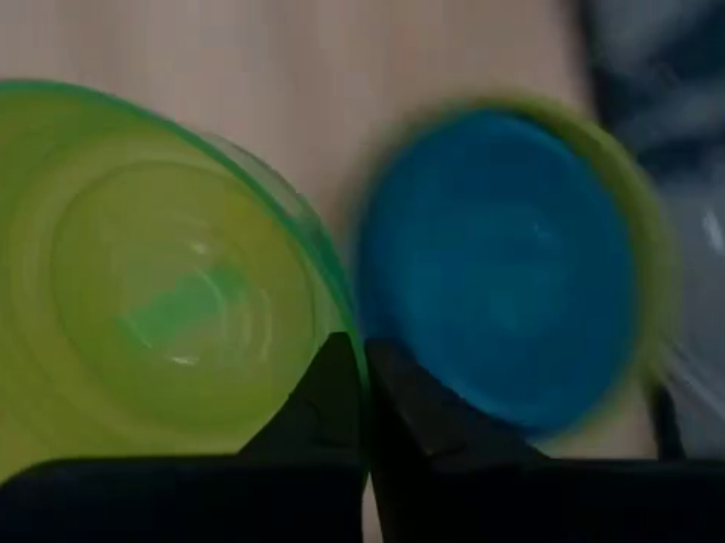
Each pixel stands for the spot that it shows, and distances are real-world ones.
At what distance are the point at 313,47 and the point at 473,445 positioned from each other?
31.4 centimetres

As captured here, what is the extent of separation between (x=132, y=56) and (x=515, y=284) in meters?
0.266

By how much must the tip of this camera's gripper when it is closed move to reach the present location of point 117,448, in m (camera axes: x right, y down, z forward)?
(-0.076, 0.034, 0.032)

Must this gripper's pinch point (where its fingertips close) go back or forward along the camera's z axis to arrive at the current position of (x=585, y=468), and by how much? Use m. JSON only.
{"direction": "back", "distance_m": 0.073}

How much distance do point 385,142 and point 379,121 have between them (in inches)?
0.59

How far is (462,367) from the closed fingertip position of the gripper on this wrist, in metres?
0.164

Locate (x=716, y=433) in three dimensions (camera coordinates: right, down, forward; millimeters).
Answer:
(263, 121, 382)

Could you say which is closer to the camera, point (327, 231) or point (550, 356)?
point (550, 356)

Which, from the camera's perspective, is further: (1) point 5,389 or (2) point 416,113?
(2) point 416,113

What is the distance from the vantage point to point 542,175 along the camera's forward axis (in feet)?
0.895

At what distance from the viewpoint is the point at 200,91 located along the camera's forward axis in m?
0.299

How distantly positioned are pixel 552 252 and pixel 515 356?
0.062 m

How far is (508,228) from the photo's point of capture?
0.278 meters

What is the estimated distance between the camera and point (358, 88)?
327 mm

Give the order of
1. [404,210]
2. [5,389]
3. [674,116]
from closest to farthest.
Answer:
[5,389] → [404,210] → [674,116]

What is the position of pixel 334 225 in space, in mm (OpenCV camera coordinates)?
(-19, -29, 315)

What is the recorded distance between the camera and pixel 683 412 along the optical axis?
14.75 inches

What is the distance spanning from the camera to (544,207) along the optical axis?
0.911ft

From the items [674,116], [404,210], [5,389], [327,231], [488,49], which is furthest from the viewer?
[674,116]

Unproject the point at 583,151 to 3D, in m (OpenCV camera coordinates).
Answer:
(0.124, -0.068, 0.286)

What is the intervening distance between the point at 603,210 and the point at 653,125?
0.162 metres

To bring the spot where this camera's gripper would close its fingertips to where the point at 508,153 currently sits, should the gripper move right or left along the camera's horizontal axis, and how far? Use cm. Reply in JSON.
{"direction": "right", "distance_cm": 7.5}

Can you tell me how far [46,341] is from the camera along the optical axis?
0.140 meters

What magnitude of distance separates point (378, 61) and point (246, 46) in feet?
0.288

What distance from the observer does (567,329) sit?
0.278 meters

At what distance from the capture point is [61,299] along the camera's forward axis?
141mm

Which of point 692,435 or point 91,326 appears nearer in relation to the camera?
point 91,326
